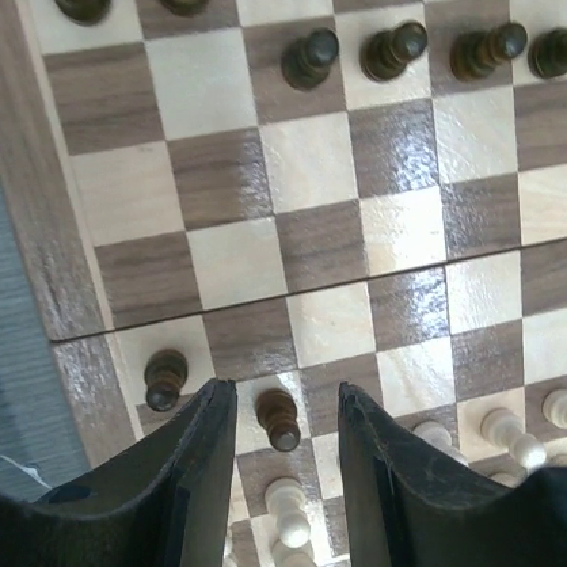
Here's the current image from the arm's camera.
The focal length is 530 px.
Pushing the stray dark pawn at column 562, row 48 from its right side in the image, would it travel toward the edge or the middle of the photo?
the middle
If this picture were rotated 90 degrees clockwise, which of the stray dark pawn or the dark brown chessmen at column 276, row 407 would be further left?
the dark brown chessmen
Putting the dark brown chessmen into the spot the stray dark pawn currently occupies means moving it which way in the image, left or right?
right
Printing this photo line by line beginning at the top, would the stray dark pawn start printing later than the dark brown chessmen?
no
